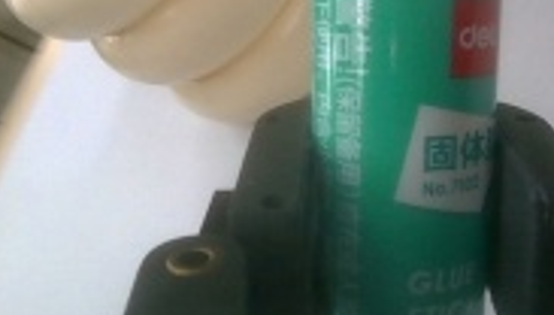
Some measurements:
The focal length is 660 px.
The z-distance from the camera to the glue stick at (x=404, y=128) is 8.2 cm.
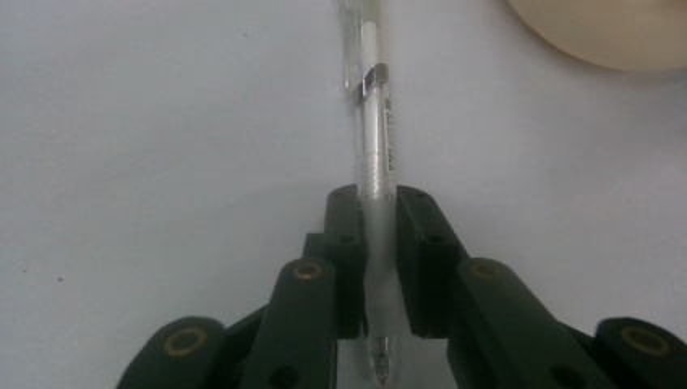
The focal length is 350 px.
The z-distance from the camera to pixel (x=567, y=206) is 11.6 cm.
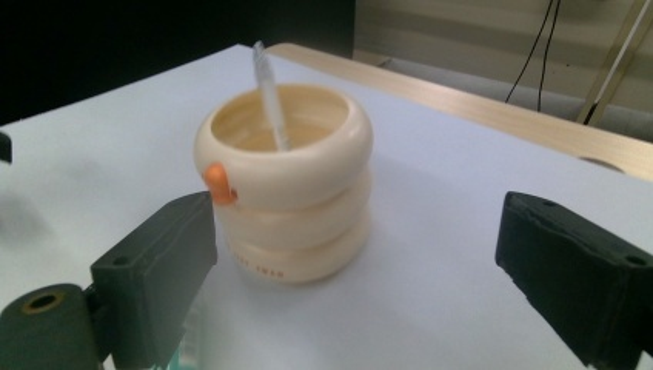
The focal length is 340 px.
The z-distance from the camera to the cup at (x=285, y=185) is 16.0 cm.
